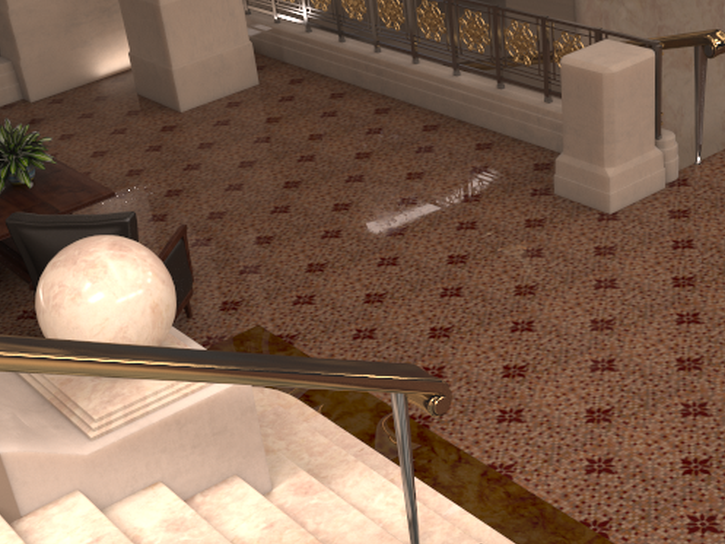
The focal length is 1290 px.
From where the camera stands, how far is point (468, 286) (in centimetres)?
677

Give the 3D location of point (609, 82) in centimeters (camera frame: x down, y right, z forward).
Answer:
(-99, 130, 704)

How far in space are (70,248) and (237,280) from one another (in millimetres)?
2630

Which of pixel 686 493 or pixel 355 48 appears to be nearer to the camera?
pixel 686 493

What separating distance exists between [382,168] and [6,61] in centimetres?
377

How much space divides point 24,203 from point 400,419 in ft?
12.5

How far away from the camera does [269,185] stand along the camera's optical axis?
8.31 metres

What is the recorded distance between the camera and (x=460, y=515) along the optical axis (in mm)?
5057

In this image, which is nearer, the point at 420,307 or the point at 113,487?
the point at 113,487

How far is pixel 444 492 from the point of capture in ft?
17.1

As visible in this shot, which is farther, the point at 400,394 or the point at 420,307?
the point at 420,307

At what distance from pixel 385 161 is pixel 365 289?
173 cm

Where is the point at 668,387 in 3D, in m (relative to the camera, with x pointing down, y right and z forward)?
(0.51, 1.35, 5.71)

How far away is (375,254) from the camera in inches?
285

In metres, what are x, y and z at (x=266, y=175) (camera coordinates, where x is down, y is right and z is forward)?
(-0.61, -0.63, 8.45)

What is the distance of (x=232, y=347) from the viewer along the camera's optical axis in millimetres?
6502

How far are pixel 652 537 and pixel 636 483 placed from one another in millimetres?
344

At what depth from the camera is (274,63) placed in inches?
413

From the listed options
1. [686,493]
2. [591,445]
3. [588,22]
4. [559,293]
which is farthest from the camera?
[588,22]

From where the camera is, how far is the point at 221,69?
9.85m

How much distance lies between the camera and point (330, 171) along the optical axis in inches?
330

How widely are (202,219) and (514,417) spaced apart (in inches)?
119

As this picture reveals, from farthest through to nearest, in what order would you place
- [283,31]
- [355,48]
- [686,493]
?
[283,31] → [355,48] → [686,493]
